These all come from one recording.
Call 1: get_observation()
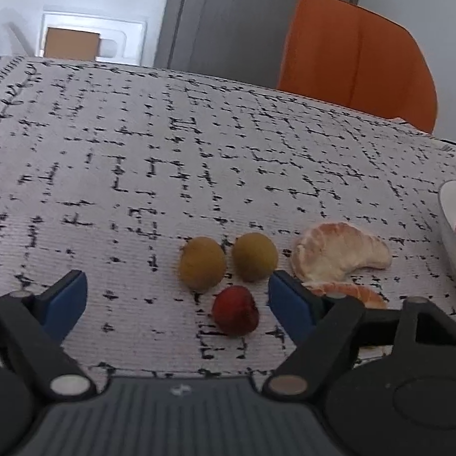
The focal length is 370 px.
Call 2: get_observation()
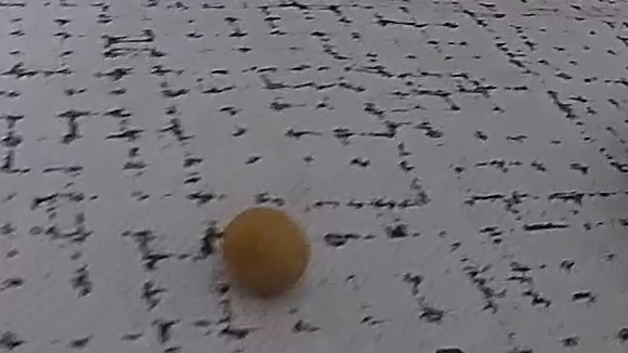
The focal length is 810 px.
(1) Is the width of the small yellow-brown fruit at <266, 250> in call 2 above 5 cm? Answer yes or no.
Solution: no
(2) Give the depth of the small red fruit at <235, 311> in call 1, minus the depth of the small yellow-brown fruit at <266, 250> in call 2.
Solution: -7.6 cm
